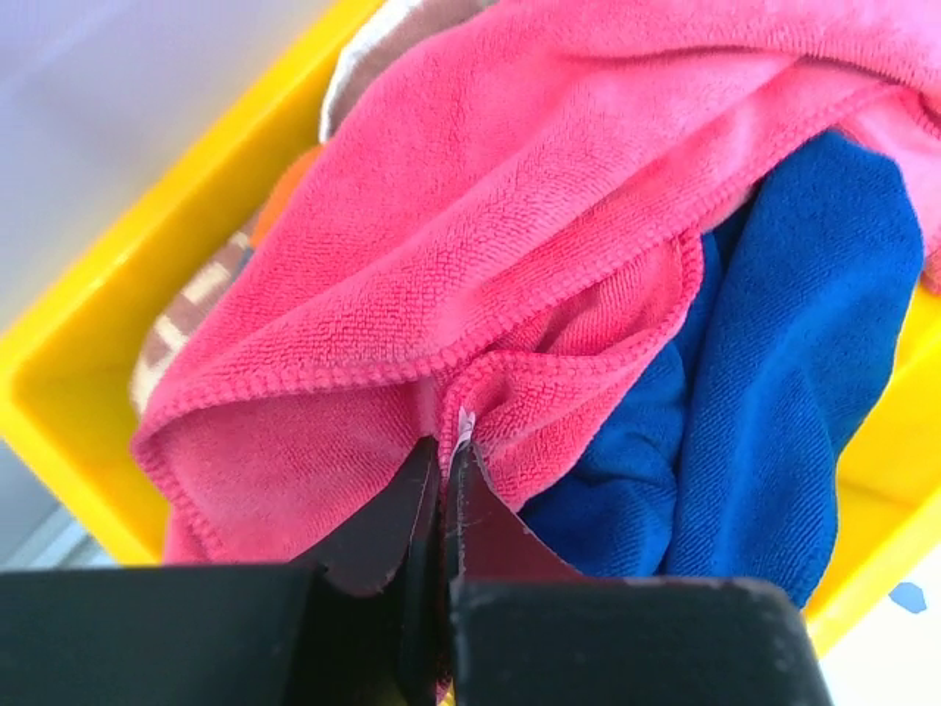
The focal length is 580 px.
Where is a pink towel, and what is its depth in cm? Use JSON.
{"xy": [485, 253], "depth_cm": 13.4}
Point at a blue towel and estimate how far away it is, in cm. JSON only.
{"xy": [707, 477], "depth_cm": 17.2}
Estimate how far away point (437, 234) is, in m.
0.13
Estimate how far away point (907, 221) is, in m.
0.16
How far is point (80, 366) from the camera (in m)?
0.19
